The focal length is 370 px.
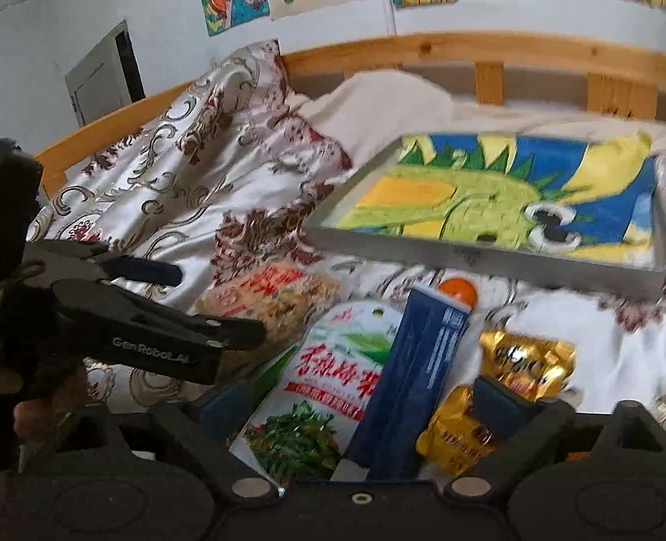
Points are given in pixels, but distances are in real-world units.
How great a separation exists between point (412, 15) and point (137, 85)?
1.093 meters

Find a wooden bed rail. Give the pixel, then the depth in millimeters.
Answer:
(508, 52), 475 millimeters

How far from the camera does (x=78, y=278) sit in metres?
0.161

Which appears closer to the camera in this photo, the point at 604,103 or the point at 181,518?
the point at 181,518

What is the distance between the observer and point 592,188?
1.135 feet

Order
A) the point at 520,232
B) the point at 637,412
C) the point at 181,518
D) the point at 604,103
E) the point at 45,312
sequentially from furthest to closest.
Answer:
the point at 604,103 > the point at 520,232 > the point at 45,312 > the point at 637,412 > the point at 181,518

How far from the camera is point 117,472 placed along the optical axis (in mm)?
53

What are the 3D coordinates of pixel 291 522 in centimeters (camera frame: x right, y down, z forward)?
(-0.7, 3.8, 4.7)

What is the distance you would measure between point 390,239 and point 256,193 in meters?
0.222

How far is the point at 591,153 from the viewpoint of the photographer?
1.213ft

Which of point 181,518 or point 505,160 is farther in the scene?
point 505,160

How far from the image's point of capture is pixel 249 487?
5.5 centimetres

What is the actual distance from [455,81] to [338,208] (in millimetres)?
341

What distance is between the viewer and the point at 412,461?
0.182 meters

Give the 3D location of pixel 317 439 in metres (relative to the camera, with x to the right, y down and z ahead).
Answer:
(-0.010, 0.094, 0.194)

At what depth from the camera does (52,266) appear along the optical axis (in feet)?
0.503

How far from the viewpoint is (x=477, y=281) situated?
0.976 feet

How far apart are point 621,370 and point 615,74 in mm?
482

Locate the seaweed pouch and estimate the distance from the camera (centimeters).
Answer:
[327, 384], 21.4 centimeters
